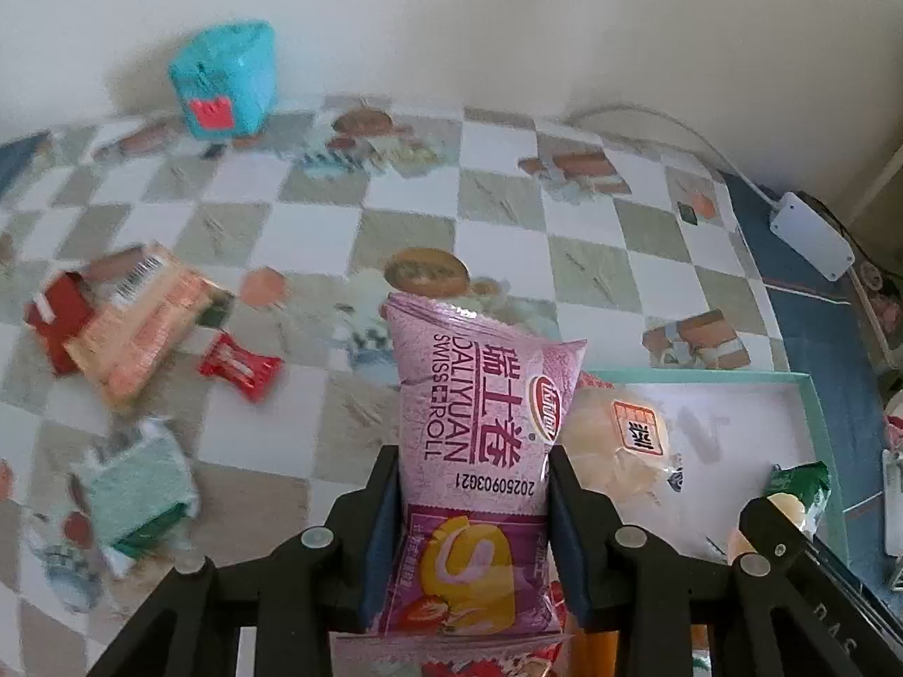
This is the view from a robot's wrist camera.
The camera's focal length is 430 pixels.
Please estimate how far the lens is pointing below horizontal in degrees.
60°
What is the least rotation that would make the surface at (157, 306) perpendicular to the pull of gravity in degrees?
38°
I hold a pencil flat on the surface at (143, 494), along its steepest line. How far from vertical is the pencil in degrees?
87°
